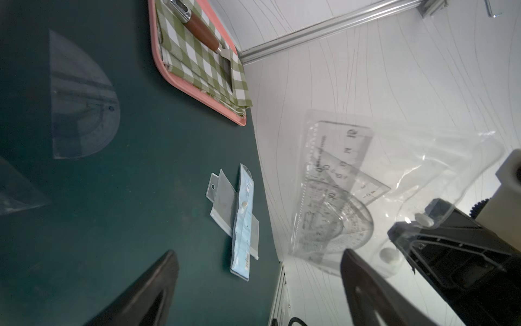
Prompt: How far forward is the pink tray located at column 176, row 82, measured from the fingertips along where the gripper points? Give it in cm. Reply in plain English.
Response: The approach-axis offset between the TCP and the pink tray located at column 176, row 82 is 19.4 centimetres.

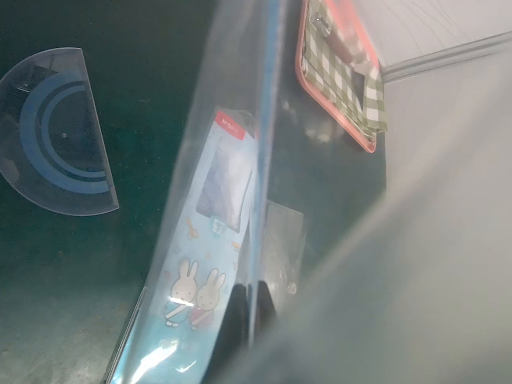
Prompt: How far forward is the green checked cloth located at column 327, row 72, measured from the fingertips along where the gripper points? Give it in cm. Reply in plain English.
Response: The approach-axis offset between the TCP and the green checked cloth located at column 327, row 72 is 36.9 centimetres.

